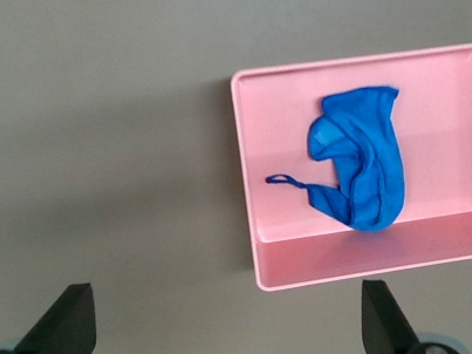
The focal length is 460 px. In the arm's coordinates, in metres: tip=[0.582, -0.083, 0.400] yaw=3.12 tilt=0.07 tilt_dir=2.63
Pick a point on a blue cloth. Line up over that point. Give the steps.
Blue cloth: pixel (353, 135)
Going straight down, the gripper lands at: (225, 125)
Offset right in the picture ≈ 0.155 m
Offset up in the picture ≈ -0.012 m
Picture right, in the arm's axes = (cos(yaw), sin(yaw)) = (cos(3.12), sin(3.12)) = (-1.000, 0.022)
Picture up, in the arm's axes = (-sin(yaw), cos(yaw)) = (-0.022, -1.000)
Move = offset right × picture right + offset up × picture up = 0.155 × (-1.000, 0.022) + (-0.012) × (-0.022, -1.000) = (-0.155, 0.015) m
Goal = tip + move = (0.582, -0.083) + (-0.155, 0.015) = (0.427, -0.068) m
Length of the move = √((-0.155)² + 0.015²) = 0.156 m
Lined up before the move (within 0.02 m)? 0.156 ≥ 0.02, so no
